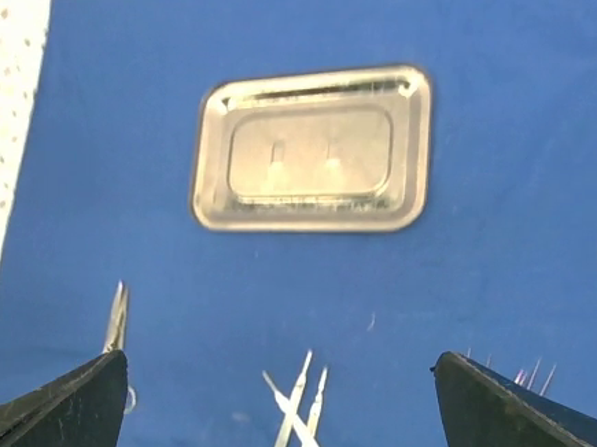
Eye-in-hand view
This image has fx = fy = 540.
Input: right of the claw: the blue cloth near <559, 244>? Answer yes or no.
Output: yes
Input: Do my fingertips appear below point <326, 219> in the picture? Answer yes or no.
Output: yes
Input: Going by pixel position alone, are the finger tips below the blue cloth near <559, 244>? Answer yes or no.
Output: yes
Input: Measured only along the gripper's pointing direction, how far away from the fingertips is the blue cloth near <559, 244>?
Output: around 24.5 centimeters
